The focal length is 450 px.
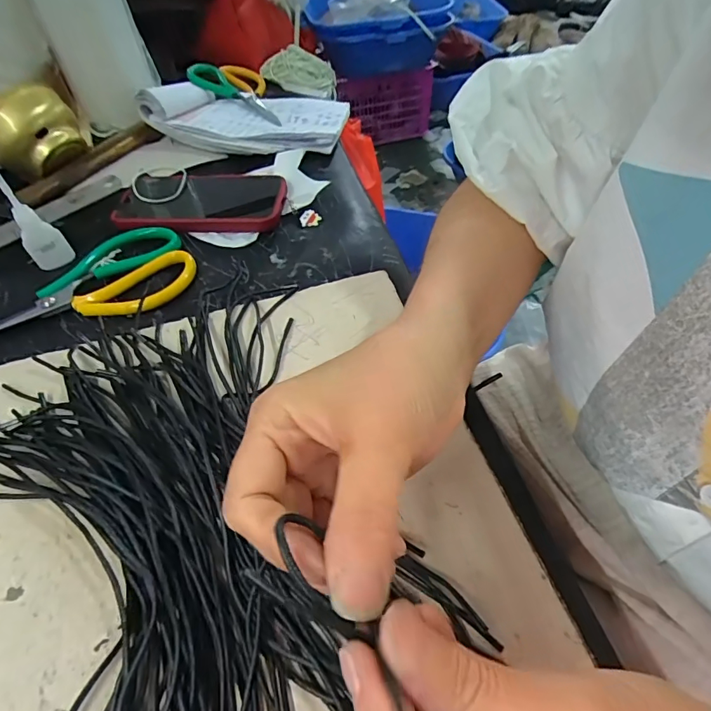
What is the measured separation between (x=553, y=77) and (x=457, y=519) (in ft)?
0.836

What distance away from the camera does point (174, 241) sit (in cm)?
42.4

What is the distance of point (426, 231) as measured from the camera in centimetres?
149.1

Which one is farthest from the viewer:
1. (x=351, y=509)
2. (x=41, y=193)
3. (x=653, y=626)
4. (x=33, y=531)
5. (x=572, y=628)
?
(x=41, y=193)

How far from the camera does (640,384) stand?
0.238 m

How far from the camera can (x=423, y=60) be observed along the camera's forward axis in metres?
1.996

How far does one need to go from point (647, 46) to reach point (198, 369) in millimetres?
298

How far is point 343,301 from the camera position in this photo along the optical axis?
347mm

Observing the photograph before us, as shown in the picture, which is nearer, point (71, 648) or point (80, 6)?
point (71, 648)

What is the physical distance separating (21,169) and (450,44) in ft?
8.075

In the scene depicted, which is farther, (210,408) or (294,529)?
(210,408)

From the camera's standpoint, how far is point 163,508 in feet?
0.795

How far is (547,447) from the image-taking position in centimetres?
35.7

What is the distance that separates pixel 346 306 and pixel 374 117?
2.139 m

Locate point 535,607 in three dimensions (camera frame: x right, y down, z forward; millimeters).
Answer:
(86, 120, 216)

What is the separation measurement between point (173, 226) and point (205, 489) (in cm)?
29.2

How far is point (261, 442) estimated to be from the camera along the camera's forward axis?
16.3 cm

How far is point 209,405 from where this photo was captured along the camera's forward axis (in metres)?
0.283

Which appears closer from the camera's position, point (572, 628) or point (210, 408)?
point (572, 628)

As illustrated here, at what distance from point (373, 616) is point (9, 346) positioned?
37.6 centimetres

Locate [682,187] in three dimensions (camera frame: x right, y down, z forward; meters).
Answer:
(0.146, -0.075, 0.203)

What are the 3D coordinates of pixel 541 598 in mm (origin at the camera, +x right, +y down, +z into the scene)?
(90, 117, 218)

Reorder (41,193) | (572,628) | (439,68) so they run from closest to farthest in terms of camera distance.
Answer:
(572,628) → (41,193) → (439,68)
